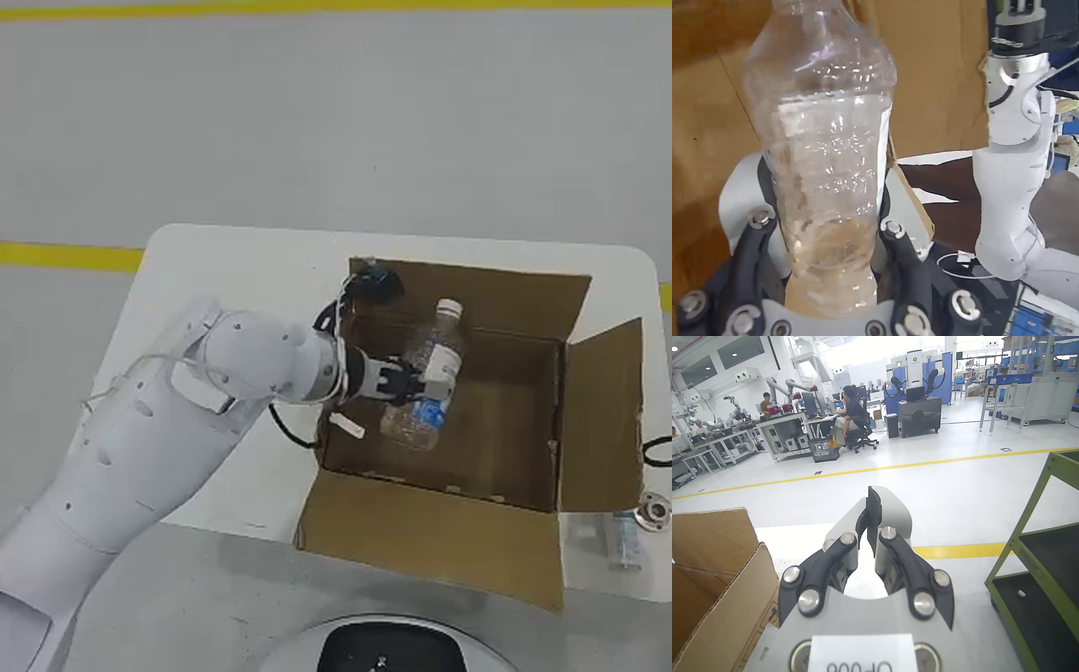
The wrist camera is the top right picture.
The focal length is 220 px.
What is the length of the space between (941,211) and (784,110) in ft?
2.920

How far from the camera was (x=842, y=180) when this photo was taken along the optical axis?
0.305 ft

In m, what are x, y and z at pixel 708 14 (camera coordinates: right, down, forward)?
(-0.145, -0.137, 0.168)

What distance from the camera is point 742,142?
0.300 m

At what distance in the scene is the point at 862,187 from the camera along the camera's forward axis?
9.9 centimetres

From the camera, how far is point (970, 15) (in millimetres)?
245

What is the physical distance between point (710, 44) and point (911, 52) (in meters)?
0.240

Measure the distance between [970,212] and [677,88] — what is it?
85.6 cm

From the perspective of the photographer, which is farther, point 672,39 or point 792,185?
point 672,39

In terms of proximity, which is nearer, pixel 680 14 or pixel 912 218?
pixel 912 218

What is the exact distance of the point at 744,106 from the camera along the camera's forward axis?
301 millimetres

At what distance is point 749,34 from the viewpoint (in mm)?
266

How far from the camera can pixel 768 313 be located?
5.6 cm

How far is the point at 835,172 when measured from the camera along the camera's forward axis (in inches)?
3.55

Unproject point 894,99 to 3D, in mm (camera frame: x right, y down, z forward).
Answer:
(23, -84, 289)

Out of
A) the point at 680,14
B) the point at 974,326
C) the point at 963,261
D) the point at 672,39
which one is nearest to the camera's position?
the point at 974,326

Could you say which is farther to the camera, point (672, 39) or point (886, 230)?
point (672, 39)

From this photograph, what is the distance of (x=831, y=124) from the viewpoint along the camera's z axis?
8.2 centimetres

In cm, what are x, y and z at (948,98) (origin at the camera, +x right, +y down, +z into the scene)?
(8.7, -8.3, 28.8)

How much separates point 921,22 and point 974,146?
15.9 cm

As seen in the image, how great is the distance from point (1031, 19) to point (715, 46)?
0.395 m

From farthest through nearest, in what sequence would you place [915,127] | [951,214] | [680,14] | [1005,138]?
[951,214]
[1005,138]
[915,127]
[680,14]

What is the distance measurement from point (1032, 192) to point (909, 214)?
41.4 centimetres
